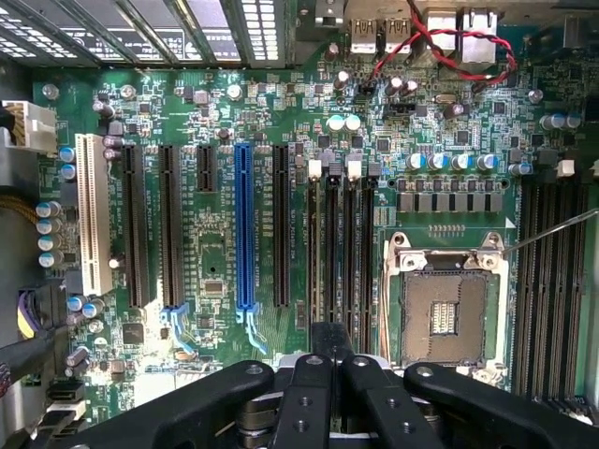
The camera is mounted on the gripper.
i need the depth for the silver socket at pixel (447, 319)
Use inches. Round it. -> Roughly 9 inches
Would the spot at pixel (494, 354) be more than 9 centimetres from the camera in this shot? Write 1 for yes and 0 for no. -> 1
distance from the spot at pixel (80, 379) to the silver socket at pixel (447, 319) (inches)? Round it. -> Roughly 9 inches
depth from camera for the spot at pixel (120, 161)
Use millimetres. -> Roughly 200 millimetres
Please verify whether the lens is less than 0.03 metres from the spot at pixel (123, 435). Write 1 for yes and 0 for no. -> 0
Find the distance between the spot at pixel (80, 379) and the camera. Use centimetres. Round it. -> Roughly 21 centimetres
